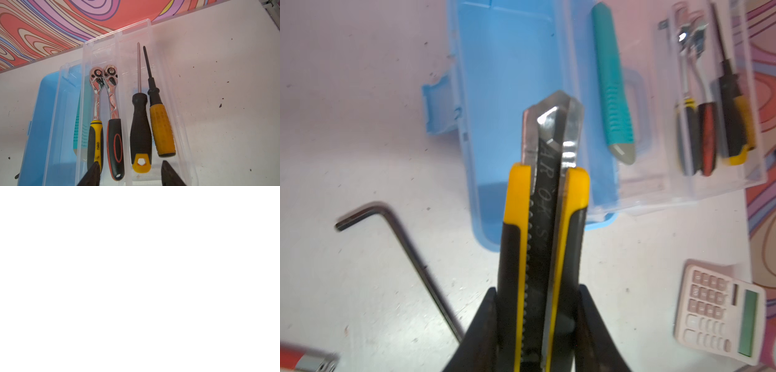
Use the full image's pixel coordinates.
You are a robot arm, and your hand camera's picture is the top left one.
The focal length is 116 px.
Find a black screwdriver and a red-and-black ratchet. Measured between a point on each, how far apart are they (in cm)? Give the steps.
Black screwdriver: pixel (140, 132), depth: about 13.1 cm
Red-and-black ratchet: pixel (115, 147), depth: about 14.0 cm
Offset in the image plane: about 3.5 cm
Depth offset = 14.0 - 13.1 = 0.9 cm
Distance = sqrt(offset in the image plane^2 + depth offset^2) = sqrt(3.5^2 + 0.9^2) = 3.6 cm
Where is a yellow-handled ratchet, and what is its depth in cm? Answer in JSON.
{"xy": [94, 138], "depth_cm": 15.1}
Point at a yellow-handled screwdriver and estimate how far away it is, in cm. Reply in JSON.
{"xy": [162, 129], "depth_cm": 12.7}
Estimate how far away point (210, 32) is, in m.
0.289
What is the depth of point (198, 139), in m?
0.222
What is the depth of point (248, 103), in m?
0.216
